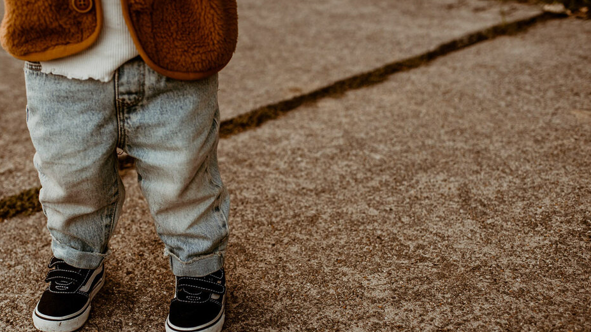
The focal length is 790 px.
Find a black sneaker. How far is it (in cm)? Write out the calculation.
Pixel: (66, 296)
Endpoints: (44, 331), (101, 262)
Size in pixels = √((101 − 44)² + (331 − 262)²) = 89 px
Actual size ≈ 10.3 cm
Distance = focal length × actual size / size in pixels = 790 × 10.3 / 89 = 91.4 cm
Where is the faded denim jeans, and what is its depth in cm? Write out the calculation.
Pixel: (155, 151)
Endpoints: (23, 72), (227, 240)
Size in pixels = √((227 − 23)² + (240 − 72)²) = 264 px
Actual size ≈ 27.7 cm
Distance = focal length × actual size / size in pixels = 790 × 27.7 / 264 = 82.9 cm
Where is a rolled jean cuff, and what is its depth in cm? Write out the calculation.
Pixel: (196, 264)
Endpoints: (169, 266), (222, 263)
Size in pixels = √((222 − 169)² + (266 − 263)²) = 53 px
Actual size ≈ 6.1 cm
Distance = focal length × actual size / size in pixels = 790 × 6.1 / 53 = 90.9 cm
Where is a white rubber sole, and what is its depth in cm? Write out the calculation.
Pixel: (66, 321)
Endpoints: (39, 329), (102, 286)
Size in pixels = √((102 − 39)² + (329 − 286)²) = 76 px
Actual size ≈ 8.7 cm
Distance = focal length × actual size / size in pixels = 790 × 8.7 / 76 = 90.4 cm
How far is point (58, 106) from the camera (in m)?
0.80
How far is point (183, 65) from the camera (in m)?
0.79
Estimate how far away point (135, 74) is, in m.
0.79
